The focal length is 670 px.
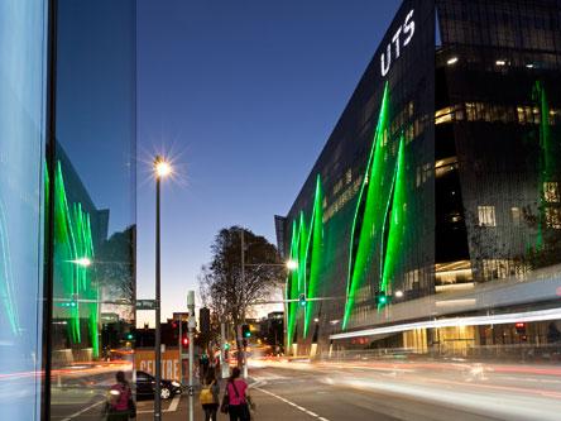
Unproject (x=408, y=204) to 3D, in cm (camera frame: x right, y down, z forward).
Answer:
(1109, -54, 5850)

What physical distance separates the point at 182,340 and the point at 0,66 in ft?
74.9

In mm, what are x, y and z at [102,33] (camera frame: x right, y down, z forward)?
(-810, -807, 3060)

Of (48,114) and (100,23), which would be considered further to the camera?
(100,23)

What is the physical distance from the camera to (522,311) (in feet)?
39.7

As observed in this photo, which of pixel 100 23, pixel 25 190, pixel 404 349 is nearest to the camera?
pixel 25 190

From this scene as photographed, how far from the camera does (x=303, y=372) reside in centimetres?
5595

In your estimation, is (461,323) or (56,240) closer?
(56,240)

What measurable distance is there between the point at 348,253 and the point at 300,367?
18763 millimetres

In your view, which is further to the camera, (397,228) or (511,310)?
(397,228)

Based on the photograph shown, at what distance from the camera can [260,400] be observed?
97.7ft

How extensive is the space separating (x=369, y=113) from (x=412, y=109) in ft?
49.3

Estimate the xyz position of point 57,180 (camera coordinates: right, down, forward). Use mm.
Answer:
(-792, -108, 2380)

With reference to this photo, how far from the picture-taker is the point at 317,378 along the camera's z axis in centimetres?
4699

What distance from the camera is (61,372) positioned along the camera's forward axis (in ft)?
7.73

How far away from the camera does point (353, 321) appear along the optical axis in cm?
6734

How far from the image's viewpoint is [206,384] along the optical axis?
1653 cm

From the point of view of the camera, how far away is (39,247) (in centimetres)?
220

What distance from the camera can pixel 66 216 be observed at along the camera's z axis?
98.2 inches

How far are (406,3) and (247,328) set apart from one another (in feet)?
125

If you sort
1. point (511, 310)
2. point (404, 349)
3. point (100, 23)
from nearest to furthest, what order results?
point (100, 23), point (511, 310), point (404, 349)

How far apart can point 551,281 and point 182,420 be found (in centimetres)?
1461

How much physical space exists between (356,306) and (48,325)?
231 ft
